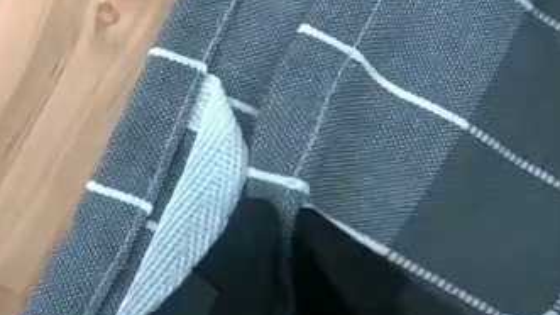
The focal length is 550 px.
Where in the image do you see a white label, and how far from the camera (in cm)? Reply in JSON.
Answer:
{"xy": [202, 190], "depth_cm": 11.0}

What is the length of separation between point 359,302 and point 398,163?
52 millimetres

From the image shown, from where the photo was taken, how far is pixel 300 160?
4.45 inches

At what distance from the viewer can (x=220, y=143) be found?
112 millimetres

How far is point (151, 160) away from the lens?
111mm

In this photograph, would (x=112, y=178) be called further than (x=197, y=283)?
Yes

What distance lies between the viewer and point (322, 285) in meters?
0.082

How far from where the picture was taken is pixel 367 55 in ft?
0.390

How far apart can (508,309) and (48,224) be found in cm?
9.5

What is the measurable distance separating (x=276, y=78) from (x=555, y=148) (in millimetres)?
61

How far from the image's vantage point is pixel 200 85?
0.114 metres

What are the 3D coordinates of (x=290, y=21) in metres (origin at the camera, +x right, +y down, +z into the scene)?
(0.002, -0.030, 0.119)

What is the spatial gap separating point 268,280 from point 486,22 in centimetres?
8.2

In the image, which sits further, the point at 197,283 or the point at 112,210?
the point at 112,210

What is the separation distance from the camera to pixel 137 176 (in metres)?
0.110

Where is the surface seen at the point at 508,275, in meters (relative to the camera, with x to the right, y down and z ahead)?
(0.046, 0.024, 0.117)

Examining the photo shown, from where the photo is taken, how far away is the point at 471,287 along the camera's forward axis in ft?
0.379
